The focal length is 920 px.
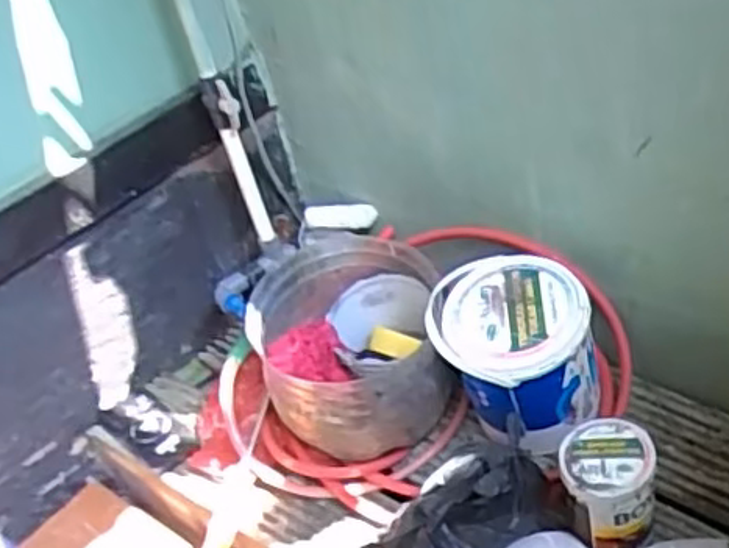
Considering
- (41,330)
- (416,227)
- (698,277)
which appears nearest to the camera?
(698,277)

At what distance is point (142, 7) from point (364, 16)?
29.0cm

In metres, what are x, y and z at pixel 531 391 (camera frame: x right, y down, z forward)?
(0.203, 0.143, 1.101)

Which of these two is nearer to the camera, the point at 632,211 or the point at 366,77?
the point at 632,211

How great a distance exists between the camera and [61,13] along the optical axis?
123.0 centimetres

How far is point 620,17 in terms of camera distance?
1065 millimetres

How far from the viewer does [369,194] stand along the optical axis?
145.9 centimetres

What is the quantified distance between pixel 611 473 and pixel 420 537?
23.6 cm

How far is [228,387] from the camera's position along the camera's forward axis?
1272 millimetres

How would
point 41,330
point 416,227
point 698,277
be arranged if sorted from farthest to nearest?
point 416,227, point 41,330, point 698,277

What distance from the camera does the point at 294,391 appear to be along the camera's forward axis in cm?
115.3

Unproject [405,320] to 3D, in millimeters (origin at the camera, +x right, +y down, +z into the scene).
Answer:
(58, 65, 1273)

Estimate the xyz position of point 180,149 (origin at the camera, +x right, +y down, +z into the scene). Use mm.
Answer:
(-242, -166, 1316)

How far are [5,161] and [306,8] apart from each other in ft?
1.479

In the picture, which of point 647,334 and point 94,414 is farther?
point 94,414

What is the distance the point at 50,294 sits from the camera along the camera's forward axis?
4.140ft

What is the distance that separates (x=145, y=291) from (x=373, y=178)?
37.3cm

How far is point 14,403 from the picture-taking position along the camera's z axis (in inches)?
50.47

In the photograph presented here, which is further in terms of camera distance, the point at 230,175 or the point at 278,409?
the point at 230,175

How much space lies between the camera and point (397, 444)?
3.883ft

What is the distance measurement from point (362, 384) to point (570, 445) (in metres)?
0.256

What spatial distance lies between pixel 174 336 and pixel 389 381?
0.450 m

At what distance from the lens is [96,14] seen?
1221 millimetres
